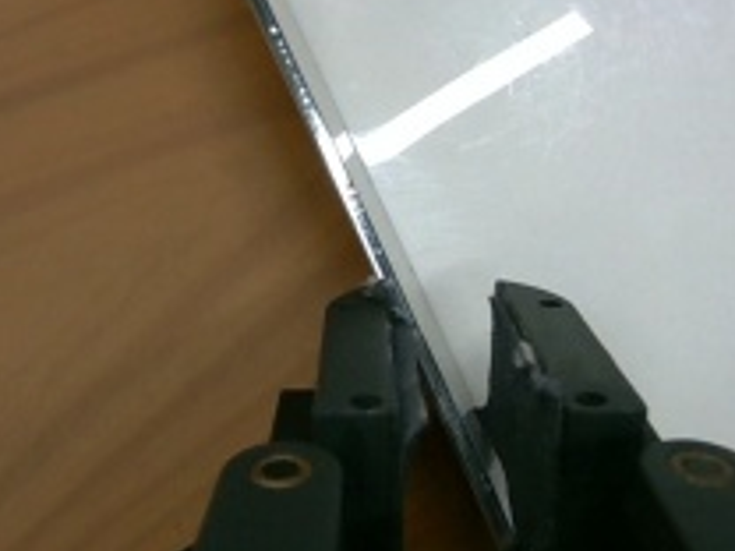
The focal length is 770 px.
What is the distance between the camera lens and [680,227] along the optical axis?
0.546 feet

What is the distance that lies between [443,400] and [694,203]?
7.6cm

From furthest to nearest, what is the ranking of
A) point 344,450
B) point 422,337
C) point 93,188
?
point 93,188 → point 422,337 → point 344,450

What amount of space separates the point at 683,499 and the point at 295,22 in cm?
14.8

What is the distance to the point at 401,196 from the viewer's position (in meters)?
0.173

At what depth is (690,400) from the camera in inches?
6.25

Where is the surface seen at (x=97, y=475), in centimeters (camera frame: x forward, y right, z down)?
(16.4, -5.8, 4.3)

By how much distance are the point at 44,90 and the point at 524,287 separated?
14.2cm

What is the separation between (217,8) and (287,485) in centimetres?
15.4

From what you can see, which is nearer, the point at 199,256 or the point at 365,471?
the point at 365,471

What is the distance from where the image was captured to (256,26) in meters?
0.191

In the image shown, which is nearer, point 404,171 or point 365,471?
point 365,471

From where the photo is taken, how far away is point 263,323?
16.6 cm

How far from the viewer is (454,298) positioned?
166 mm

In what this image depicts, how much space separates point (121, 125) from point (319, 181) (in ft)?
0.179

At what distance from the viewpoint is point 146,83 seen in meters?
0.192

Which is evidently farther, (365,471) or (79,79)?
(79,79)

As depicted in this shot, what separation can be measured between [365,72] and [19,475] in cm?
12.0

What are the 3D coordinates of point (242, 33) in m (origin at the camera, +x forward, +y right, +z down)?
(0.191, -0.031, -0.059)

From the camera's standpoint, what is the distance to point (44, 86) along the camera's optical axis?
7.86 inches

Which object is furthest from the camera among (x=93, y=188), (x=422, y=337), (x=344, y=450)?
(x=93, y=188)

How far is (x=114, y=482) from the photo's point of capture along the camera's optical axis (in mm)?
163

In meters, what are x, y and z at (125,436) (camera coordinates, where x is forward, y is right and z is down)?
(0.165, -0.052, 0.035)
